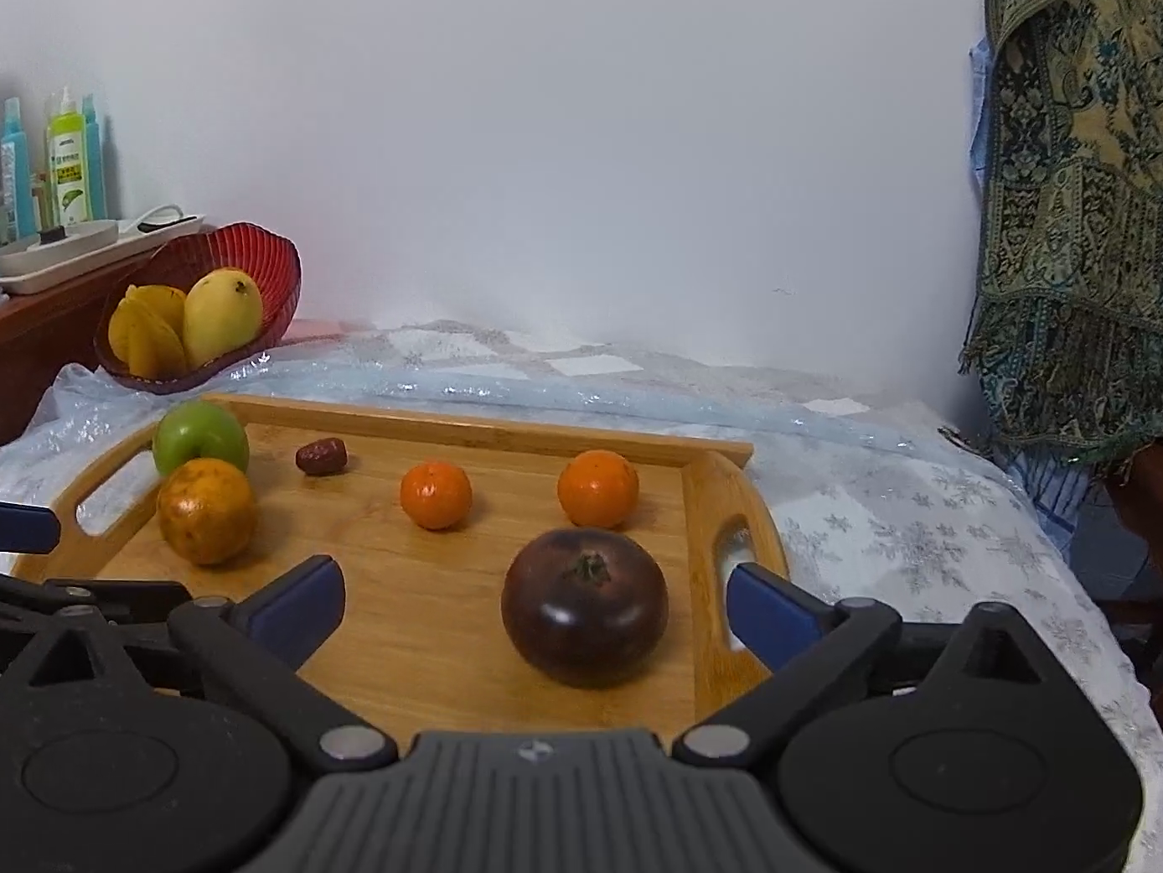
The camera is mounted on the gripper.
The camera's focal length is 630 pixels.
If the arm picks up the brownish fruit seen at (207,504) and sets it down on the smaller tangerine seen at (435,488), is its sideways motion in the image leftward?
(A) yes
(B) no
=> (B)
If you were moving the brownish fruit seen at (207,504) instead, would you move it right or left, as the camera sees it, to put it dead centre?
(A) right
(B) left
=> (A)
